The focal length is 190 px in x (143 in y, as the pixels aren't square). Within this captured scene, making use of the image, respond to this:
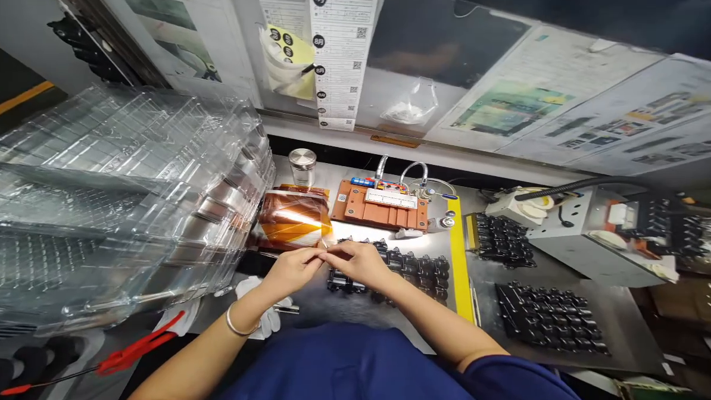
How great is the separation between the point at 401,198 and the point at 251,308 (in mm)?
505

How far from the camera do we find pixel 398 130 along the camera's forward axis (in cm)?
50.8

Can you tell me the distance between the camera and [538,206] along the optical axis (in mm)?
721

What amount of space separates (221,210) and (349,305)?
474 millimetres

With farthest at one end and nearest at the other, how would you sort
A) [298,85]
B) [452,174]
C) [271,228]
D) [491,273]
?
[452,174]
[491,273]
[271,228]
[298,85]

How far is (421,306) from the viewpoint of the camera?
0.943 ft

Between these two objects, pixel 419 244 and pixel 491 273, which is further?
pixel 419 244

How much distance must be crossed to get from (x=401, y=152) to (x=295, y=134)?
332 millimetres

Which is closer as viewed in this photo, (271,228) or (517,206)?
(271,228)

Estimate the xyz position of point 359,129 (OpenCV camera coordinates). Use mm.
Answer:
(10, -270, 538)

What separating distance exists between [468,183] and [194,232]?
948 millimetres

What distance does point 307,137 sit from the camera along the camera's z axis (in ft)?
1.820

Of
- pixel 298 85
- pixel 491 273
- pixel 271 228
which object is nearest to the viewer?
pixel 298 85

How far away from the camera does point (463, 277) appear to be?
0.645 metres

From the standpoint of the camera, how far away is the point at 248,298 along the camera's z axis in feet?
0.858

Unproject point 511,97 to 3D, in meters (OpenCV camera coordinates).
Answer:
(0.302, -0.265, 0.385)

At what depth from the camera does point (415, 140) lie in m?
0.549

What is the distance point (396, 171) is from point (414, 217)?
0.226 m

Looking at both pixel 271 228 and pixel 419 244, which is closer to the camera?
pixel 271 228

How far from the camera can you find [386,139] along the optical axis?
0.555 m

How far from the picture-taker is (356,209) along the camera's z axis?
579 mm

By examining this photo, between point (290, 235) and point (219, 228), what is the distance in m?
0.194

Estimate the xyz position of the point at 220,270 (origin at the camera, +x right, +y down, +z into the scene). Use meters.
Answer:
(-0.291, 0.202, 0.385)
